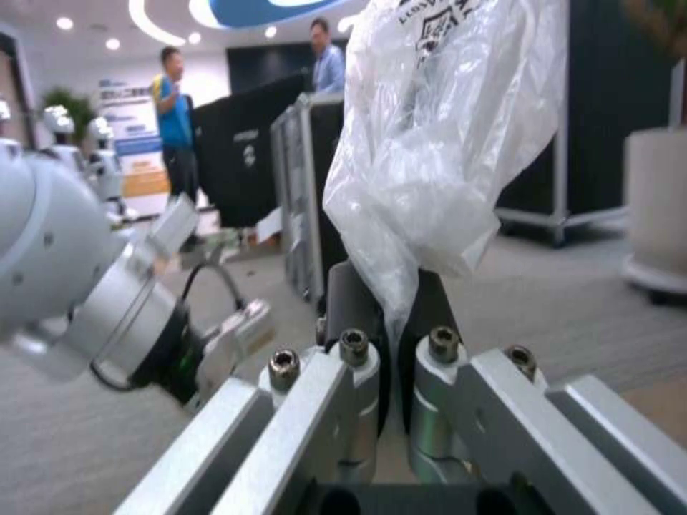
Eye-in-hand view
(1) Give the depth of point x=639, y=368 relative to the camera. Measure in feet.
Solution: About 3.3 ft
(2) checking depth order, point x=237, y=108 or point x=605, y=268 nearer the camera?
Solution: Point x=605, y=268
(3) Length of the straight line joining point x=645, y=117 and point x=237, y=108? Measure in feet.
Solution: About 9.3 ft
(4) Work out whether point x=632, y=108 or point x=557, y=337 is the more distant one.
Solution: Point x=632, y=108
(5) Can you estimate how far point x=632, y=108 is from point x=557, y=337? Measure in feet.
Solution: About 4.7 ft
(6) Distance of point x=549, y=167 from the lens? Measure in feet.
Solution: About 6.4 ft
(7) Using depth, how far is point x=639, y=368 from point x=549, y=167? Measure in feet.
Solution: About 3.8 ft
